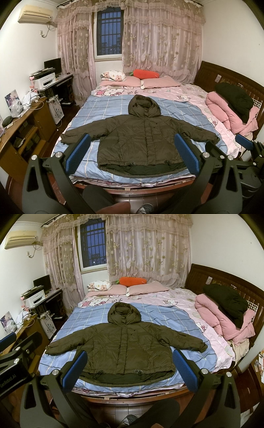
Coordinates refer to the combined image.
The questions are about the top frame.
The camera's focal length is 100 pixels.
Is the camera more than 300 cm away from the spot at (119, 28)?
no

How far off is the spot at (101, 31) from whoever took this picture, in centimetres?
160.0 cm

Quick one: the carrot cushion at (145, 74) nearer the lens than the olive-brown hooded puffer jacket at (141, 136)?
no

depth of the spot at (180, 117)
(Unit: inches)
34.7 in

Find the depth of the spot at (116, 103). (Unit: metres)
1.120 m

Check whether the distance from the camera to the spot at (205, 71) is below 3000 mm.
yes

